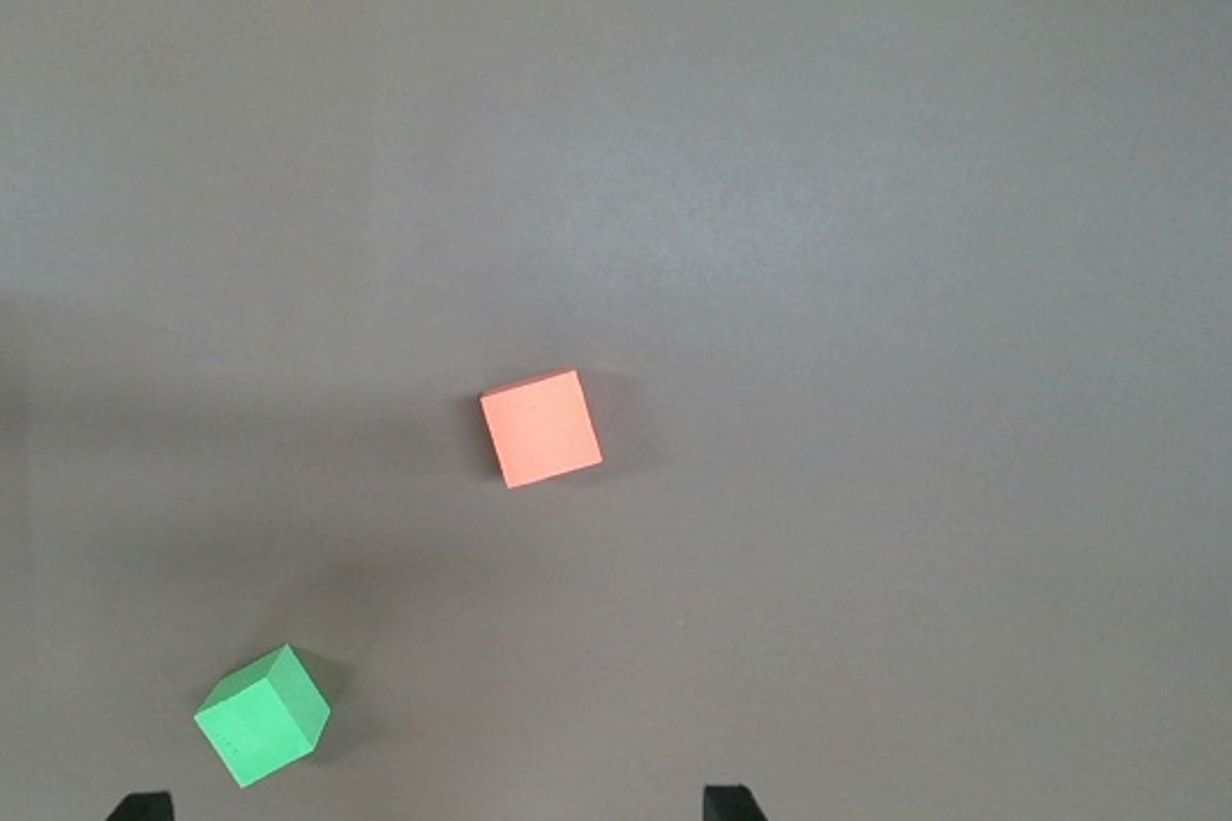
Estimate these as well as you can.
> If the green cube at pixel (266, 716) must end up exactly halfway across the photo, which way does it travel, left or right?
Right
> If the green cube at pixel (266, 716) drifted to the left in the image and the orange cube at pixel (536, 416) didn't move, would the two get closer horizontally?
No
